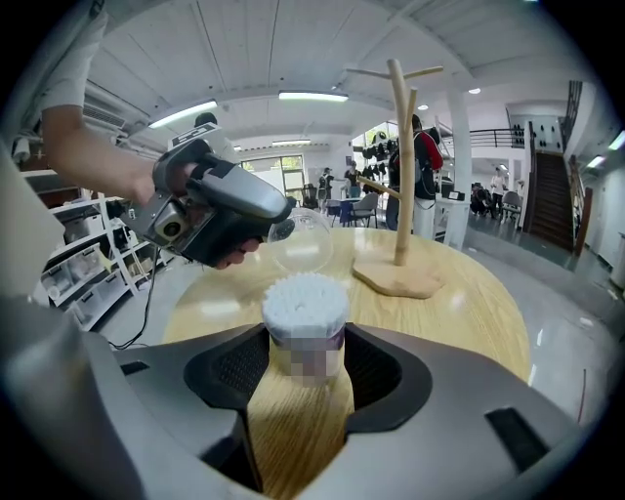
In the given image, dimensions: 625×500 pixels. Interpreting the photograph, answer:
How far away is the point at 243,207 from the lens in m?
0.094

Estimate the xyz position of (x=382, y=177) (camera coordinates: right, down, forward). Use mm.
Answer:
(1596, -1624, 2874)

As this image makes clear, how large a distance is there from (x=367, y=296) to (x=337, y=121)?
4.948 metres

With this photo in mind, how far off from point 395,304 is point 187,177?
25.4 cm

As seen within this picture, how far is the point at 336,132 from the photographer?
3.859 metres

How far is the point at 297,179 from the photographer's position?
16.975 ft

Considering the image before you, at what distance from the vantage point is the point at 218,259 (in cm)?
13.0

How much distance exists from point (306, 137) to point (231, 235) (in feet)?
17.694

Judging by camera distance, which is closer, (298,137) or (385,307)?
(385,307)

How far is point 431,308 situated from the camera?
0.464 feet

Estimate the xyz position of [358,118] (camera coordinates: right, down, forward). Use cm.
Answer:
(133.1, -359.4, 311.8)

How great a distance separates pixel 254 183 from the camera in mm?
95

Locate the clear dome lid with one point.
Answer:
(298, 243)

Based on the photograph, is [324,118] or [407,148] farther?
[324,118]

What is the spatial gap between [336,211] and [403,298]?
3176 millimetres

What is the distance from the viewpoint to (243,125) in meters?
3.069

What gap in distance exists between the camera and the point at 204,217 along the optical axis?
11.3cm

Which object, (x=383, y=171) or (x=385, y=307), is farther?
(x=383, y=171)

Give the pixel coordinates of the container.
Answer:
[305,313]
